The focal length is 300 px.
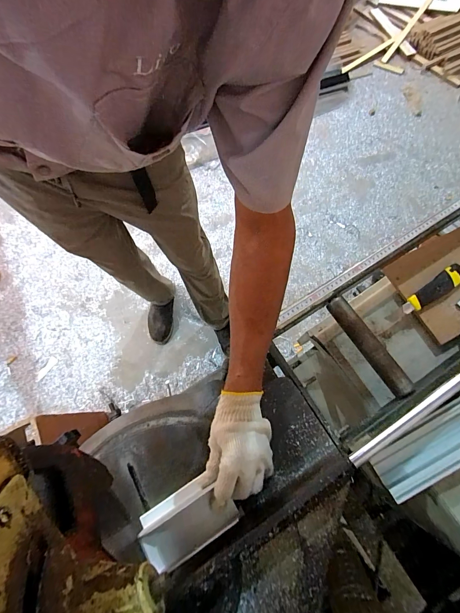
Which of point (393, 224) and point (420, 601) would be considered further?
point (393, 224)

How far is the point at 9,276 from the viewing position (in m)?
1.408

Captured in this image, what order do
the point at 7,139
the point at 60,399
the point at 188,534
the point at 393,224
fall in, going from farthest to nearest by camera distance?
the point at 393,224 > the point at 60,399 > the point at 188,534 > the point at 7,139

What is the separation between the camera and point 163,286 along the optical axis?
1103 mm

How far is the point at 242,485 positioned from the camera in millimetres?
396

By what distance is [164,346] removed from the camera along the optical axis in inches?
48.98

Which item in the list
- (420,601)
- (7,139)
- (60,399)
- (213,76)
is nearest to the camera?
(213,76)

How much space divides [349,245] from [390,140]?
74.6 cm

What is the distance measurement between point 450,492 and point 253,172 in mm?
626

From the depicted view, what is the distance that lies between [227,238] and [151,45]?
1.218 meters

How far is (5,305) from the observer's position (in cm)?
135.8

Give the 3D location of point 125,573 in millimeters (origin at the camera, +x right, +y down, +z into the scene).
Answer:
(-81, 207, 251)

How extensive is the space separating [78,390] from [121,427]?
32.92 inches

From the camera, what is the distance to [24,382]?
4.066ft

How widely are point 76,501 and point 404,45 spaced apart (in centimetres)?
270.6

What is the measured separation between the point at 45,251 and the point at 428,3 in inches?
110.04

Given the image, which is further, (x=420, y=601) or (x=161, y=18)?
(x=420, y=601)

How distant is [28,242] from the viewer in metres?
1.453

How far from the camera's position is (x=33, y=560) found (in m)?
0.212

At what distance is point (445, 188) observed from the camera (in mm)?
1432

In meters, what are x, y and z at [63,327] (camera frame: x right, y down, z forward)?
(-0.704, 0.082, 1.305)

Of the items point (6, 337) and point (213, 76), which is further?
point (6, 337)

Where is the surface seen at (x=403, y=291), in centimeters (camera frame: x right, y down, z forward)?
(36.3, -3.4, 60.6)
